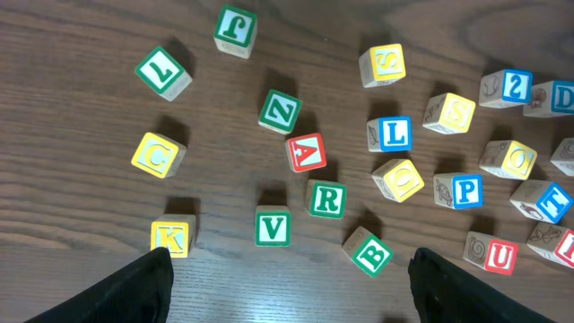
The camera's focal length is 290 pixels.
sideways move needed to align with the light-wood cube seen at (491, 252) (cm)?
right by 19.2 cm
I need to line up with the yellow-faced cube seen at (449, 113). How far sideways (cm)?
right by 14.8 cm
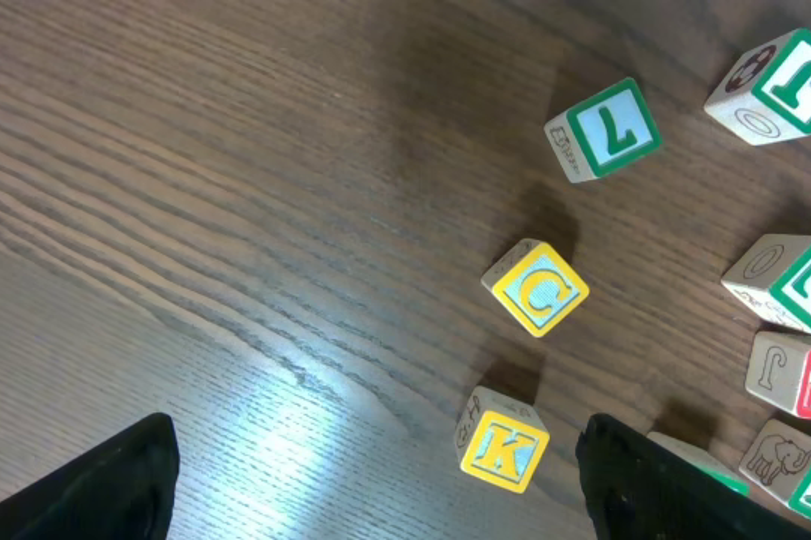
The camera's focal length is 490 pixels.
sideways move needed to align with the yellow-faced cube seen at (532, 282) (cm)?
right by 6.5 cm
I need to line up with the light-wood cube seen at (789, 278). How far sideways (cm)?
right by 16.6 cm
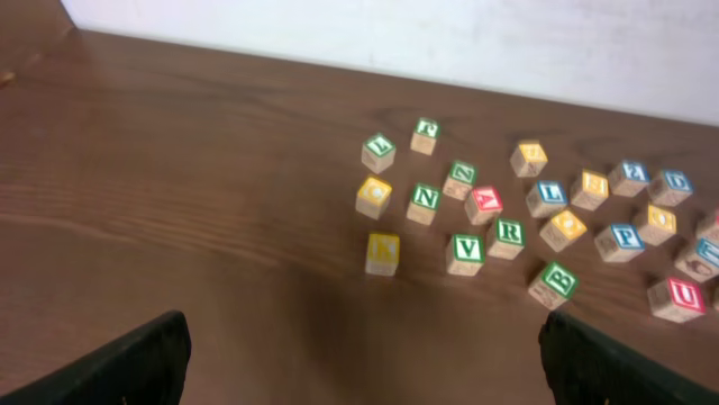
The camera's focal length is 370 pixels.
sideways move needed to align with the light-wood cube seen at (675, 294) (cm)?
right by 31.2 cm
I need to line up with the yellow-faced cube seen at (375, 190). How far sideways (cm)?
right by 1.5 cm
